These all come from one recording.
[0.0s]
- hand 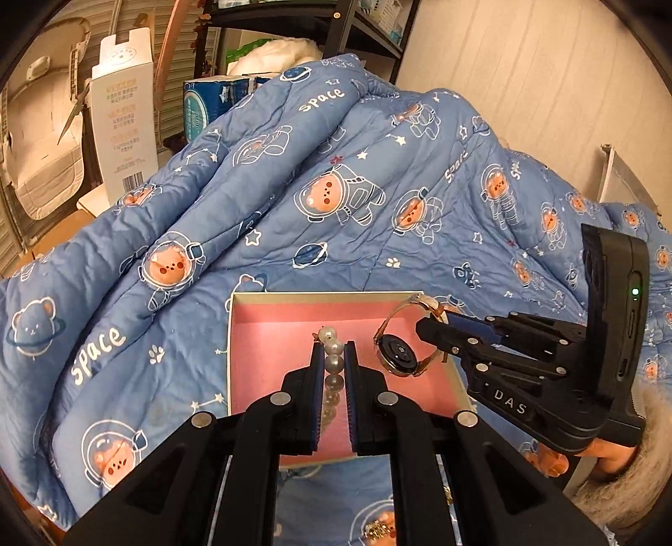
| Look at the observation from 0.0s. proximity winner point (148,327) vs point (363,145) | Point (148,327). |
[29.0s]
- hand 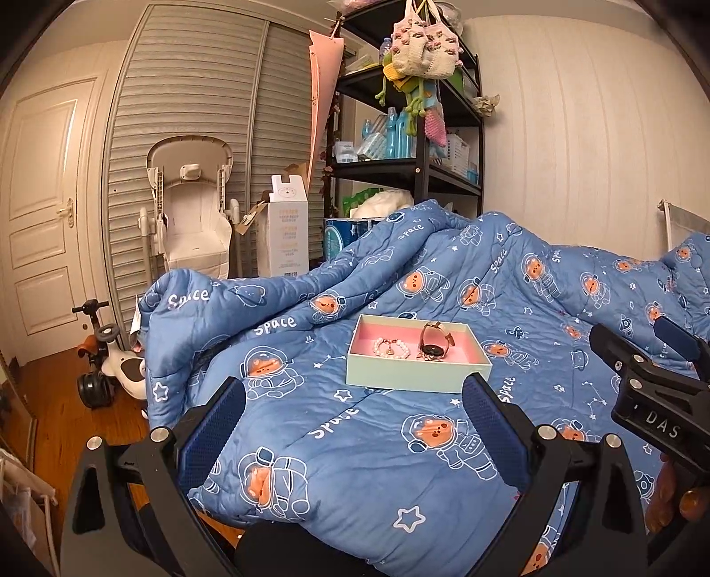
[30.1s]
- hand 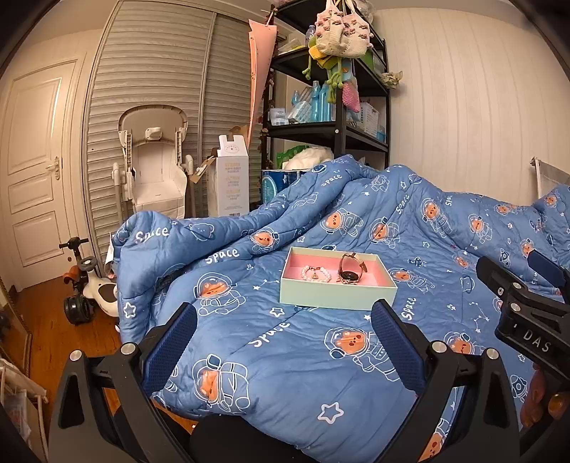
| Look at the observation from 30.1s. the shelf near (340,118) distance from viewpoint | 81.4 cm. |
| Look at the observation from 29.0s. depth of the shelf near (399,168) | 90.6 cm. |
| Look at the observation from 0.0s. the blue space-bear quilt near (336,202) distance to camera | 30.3 cm. |
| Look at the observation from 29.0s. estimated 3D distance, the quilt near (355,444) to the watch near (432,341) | 28.1 cm. |
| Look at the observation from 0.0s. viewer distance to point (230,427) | 6.9 cm. |
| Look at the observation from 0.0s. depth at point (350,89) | 31.7 cm. |
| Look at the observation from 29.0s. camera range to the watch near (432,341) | 48.6 cm. |
